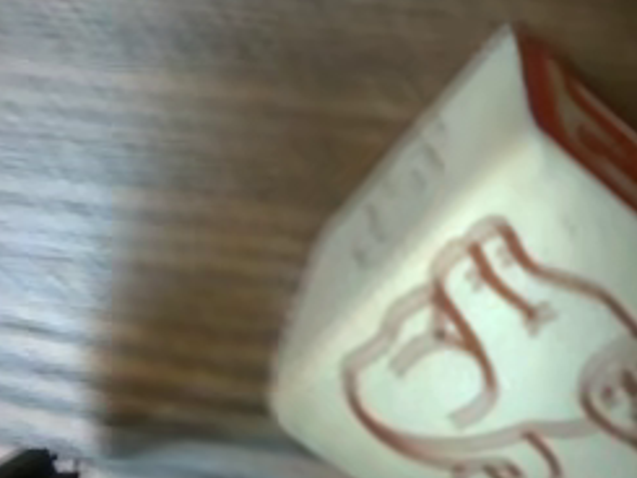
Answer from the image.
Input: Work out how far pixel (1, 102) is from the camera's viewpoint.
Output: Approximately 3.6 in
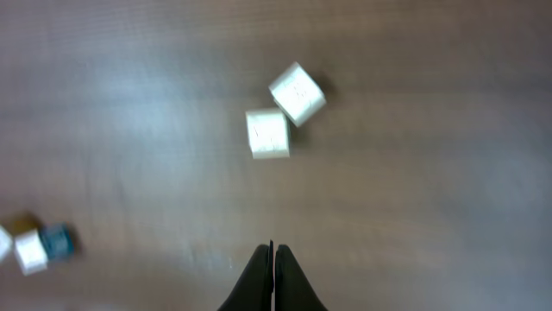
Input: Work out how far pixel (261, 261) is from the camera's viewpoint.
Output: Approximately 3.0 in
